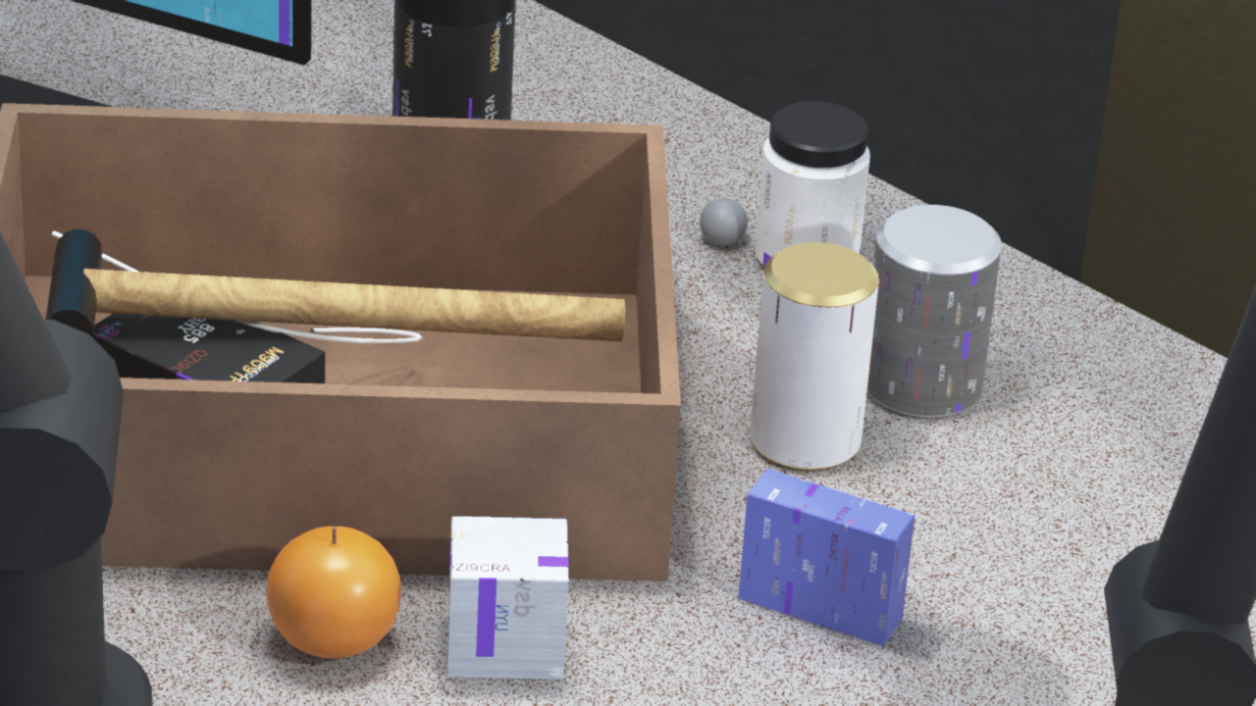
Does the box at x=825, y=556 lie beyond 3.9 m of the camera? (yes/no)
No.
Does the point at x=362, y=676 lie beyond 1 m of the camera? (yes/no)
Yes.
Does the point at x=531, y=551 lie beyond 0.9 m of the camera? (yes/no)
Yes.
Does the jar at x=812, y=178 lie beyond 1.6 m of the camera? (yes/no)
Yes.
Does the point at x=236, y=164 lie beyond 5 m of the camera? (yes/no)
No.
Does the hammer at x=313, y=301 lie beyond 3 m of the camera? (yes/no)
No.
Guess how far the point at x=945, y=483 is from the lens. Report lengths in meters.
2.10 m.
